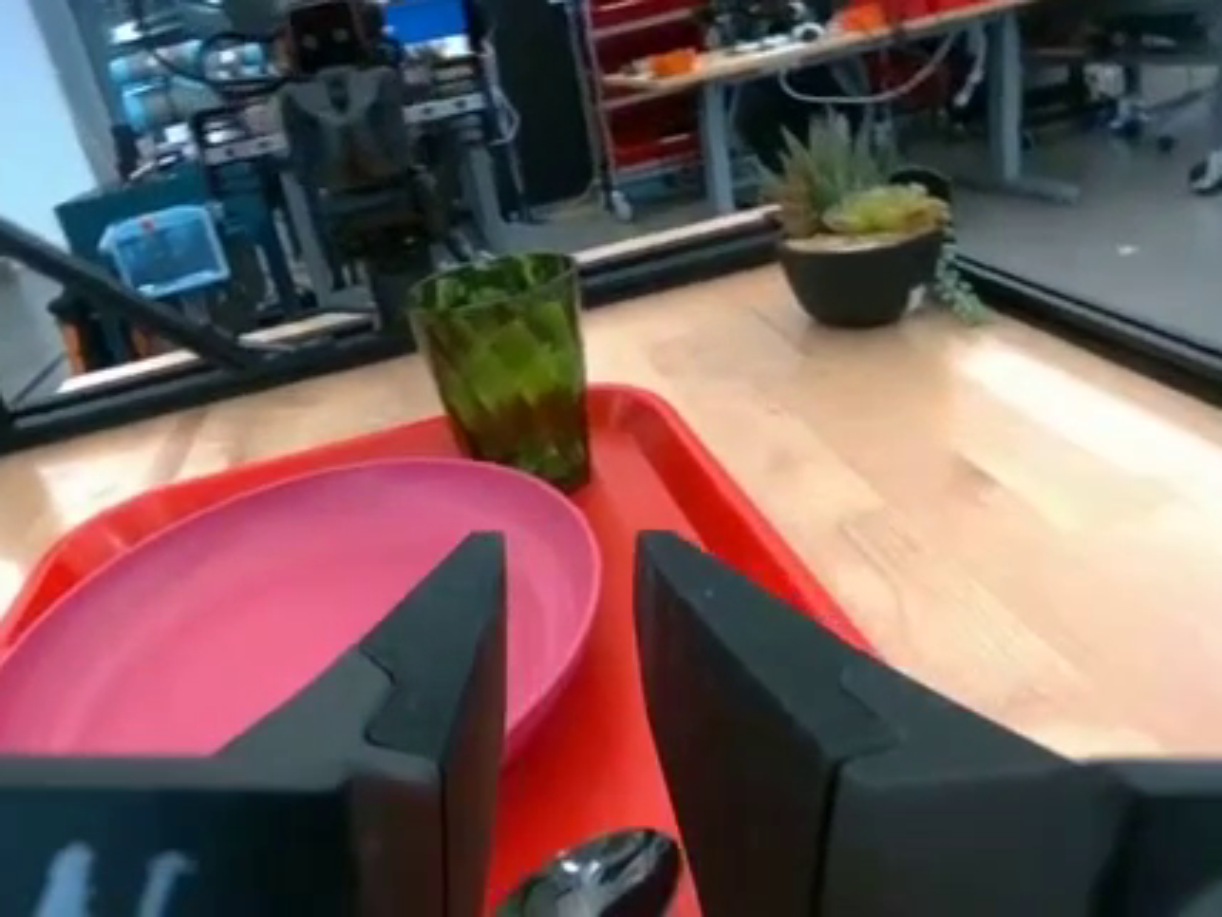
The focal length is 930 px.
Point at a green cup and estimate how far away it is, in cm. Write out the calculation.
Pixel: (494, 308)
Endpoints: (436, 381), (583, 369)
Span in the image = sqrt((583 - 436)^2 + (381 - 369)^2) = 147 px
Actual span ≈ 7.3 cm
Distance from the camera = focal length * actual span / span in the image = 930 * 7.3 / 147 = 46.2 cm
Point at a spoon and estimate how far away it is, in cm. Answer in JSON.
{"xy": [616, 875], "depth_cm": 23.9}
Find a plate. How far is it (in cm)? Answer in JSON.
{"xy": [203, 627], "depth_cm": 41.6}
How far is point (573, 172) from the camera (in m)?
4.297
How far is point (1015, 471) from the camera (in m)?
0.410
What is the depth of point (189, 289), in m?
2.859
